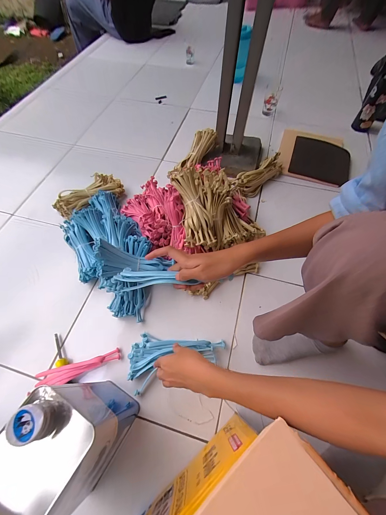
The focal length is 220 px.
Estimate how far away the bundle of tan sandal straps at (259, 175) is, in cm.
76.0
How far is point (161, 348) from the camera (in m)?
0.486
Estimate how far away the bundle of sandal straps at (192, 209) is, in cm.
53.9
